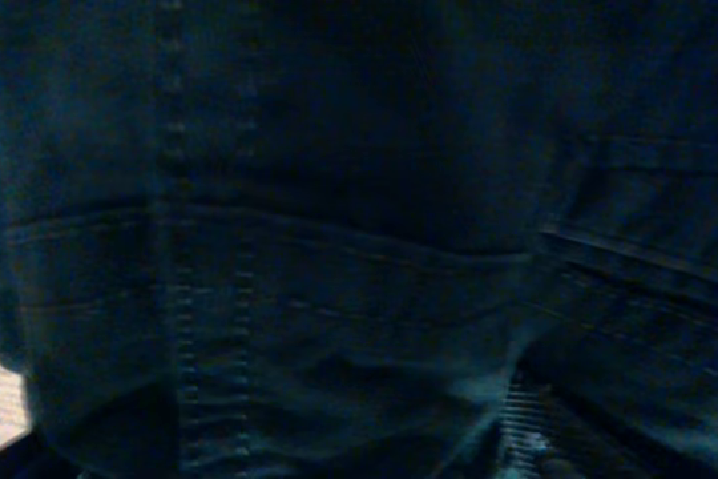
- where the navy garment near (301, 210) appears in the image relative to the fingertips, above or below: above
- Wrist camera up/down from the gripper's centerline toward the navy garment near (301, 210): up
